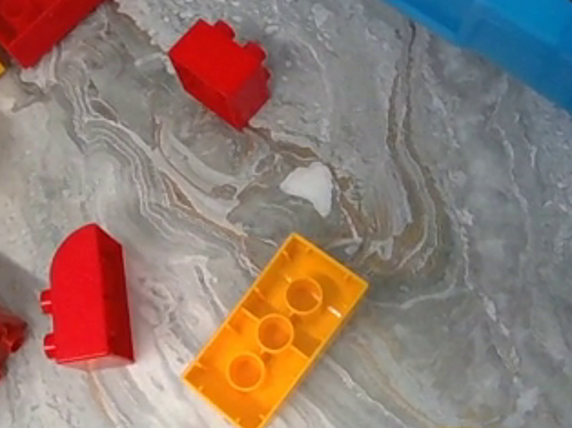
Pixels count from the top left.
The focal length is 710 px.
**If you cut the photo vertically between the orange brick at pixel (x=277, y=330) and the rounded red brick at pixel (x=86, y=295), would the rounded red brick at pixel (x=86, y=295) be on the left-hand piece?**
yes

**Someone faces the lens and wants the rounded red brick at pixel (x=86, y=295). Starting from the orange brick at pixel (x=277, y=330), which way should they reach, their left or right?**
right

